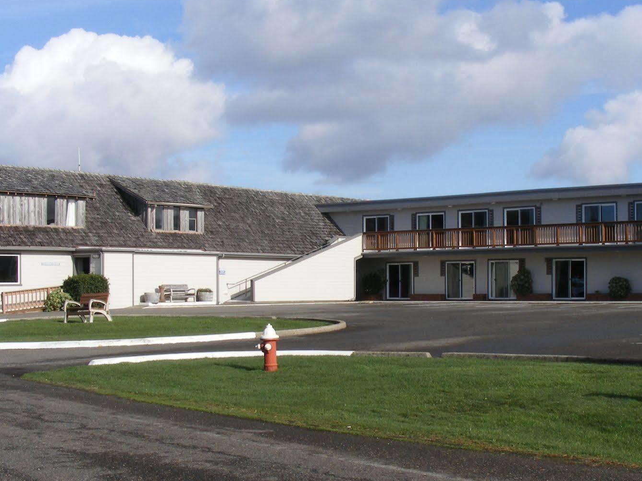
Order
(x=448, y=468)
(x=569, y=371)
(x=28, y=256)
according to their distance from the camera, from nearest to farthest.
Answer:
(x=448, y=468) < (x=569, y=371) < (x=28, y=256)

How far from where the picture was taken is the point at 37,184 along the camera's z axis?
42.8m

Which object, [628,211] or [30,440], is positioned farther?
[628,211]

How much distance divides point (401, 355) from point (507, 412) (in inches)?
268

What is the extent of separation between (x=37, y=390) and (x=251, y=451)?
6.31 meters

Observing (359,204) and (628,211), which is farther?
(359,204)

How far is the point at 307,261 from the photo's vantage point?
45.8m

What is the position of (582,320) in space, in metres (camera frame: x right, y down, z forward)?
(8.00, 2.45, 26.42)

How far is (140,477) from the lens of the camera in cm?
795

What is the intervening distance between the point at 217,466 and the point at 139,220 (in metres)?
38.3

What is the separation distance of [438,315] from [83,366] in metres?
16.6

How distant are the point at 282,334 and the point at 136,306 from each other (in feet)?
64.5

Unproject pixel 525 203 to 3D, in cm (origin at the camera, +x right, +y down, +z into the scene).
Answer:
(1069, -194, 4534)

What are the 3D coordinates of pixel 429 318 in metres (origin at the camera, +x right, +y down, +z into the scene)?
(3.72, 2.67, 29.63)

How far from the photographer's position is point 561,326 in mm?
24101

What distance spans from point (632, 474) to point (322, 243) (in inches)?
1735

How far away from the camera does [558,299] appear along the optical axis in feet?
142

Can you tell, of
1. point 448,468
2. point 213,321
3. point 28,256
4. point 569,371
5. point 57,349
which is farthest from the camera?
point 28,256

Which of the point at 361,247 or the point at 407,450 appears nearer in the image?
the point at 407,450

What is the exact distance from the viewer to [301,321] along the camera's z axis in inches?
1098

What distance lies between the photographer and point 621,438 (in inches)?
383

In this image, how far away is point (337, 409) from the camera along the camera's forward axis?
39.2 feet

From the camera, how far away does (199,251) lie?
45215 millimetres
